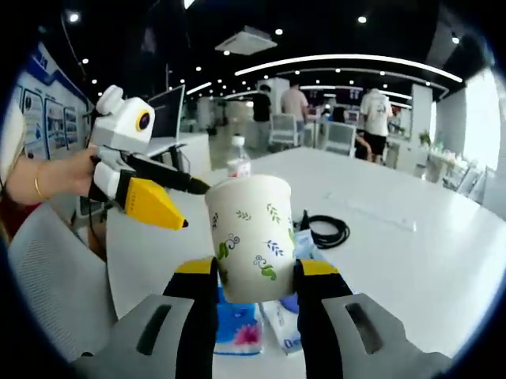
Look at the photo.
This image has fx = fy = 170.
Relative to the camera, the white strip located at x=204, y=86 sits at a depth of 14.9 feet.
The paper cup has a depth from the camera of 0.3 feet.
